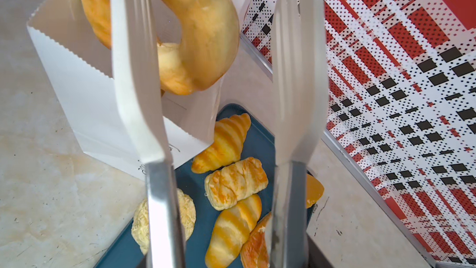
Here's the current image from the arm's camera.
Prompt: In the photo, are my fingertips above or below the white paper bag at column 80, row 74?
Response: below

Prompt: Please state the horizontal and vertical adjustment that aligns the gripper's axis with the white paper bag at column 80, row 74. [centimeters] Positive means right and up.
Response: (-9.0, 4.8)

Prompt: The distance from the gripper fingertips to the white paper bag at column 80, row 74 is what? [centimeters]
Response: 12.5

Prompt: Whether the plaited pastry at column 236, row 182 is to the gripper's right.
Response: yes

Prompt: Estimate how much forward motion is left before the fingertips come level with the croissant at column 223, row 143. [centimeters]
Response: 26.1

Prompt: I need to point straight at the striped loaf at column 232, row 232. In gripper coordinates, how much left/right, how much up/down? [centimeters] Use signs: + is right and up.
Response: (0.7, -21.9)

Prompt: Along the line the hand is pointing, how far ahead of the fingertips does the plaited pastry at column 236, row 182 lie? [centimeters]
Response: 22.0

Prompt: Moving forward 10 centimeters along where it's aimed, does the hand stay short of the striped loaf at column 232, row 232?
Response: yes

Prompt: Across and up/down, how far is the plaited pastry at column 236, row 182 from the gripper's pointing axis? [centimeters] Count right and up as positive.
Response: (1.5, -16.7)

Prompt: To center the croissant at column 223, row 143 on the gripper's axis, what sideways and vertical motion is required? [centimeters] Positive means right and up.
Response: (-0.6, -12.1)

